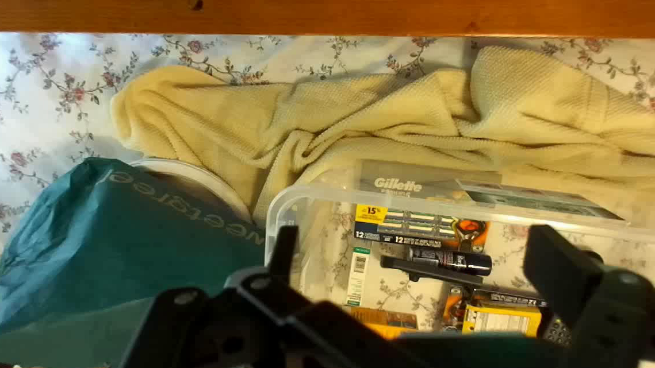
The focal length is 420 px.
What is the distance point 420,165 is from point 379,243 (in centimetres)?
15.7

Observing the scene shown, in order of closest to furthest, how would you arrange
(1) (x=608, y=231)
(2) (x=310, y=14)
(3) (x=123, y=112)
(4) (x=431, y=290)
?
(1) (x=608, y=231) < (2) (x=310, y=14) < (3) (x=123, y=112) < (4) (x=431, y=290)

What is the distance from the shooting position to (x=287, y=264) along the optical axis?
0.13 metres

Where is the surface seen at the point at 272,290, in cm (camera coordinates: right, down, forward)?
(-1.5, 2.9, 11.3)

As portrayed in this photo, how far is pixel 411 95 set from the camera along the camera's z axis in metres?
0.55

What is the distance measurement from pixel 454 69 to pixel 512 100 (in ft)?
0.27

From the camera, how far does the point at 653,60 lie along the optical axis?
536 millimetres

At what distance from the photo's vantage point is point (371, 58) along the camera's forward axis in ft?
1.89

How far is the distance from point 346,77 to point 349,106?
0.142 feet

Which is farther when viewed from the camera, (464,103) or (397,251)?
(397,251)

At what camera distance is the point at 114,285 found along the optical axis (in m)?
0.42

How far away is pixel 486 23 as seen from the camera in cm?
49.0

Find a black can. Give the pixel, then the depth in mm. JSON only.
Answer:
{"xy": [451, 261], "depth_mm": 648}

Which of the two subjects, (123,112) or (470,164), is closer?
(470,164)

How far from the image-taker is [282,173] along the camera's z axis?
23.80 inches

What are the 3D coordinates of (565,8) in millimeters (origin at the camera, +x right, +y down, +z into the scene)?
(268, -199, 475)

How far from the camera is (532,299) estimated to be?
0.67 meters

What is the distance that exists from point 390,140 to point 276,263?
468 mm
